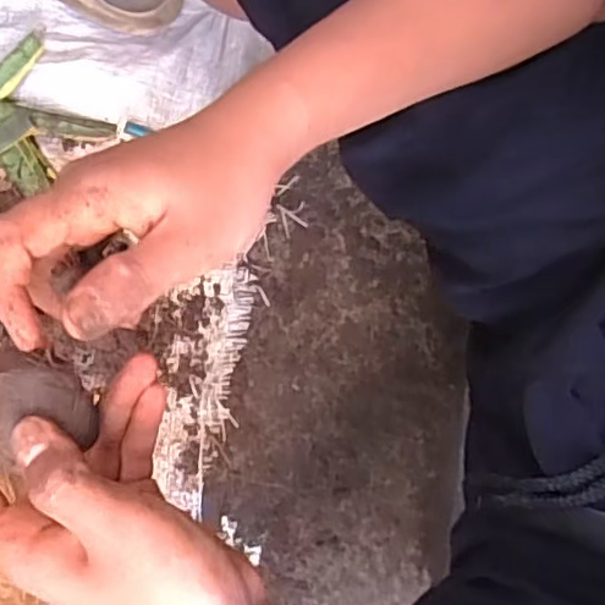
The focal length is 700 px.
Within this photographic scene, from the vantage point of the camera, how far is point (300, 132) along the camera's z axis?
0.975 ft

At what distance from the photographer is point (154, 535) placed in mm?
246

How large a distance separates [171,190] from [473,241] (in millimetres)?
300

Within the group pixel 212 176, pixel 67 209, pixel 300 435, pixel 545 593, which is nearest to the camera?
pixel 67 209

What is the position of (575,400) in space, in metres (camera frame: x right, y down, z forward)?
(0.155, 0.054, 0.455)

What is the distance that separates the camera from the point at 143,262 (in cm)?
25.7

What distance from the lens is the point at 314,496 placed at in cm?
70.0

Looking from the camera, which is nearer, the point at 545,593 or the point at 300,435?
the point at 545,593

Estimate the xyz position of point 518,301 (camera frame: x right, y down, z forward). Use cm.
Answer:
(14.4, -0.4, 51.8)

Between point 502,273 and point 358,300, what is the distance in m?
0.24

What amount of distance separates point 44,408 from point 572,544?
1.131 feet

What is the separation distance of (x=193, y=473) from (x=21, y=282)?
47.9 cm

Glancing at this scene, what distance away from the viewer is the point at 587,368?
448 mm

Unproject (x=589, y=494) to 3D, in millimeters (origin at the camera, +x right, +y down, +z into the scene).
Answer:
(161, 108, 456)

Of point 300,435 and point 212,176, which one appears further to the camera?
point 300,435

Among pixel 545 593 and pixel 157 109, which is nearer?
pixel 545 593

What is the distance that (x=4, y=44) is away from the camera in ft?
2.36

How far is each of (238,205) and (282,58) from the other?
8.3 cm

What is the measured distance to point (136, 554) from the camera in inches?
9.54

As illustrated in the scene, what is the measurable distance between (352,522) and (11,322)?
527mm

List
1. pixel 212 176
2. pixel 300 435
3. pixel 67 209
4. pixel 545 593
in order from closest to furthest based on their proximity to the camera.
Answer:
pixel 67 209, pixel 212 176, pixel 545 593, pixel 300 435

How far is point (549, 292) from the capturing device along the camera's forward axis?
0.51 meters

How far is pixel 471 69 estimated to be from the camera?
0.36 meters
